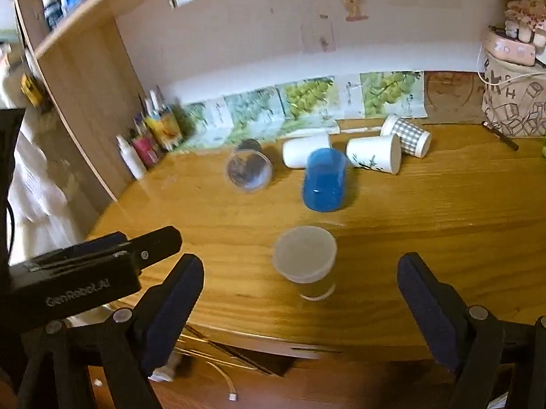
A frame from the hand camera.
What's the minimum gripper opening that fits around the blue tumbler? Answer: 2.5 inches.
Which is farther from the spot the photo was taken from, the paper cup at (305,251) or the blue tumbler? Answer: The blue tumbler.
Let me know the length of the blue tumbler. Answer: 4.3 inches.
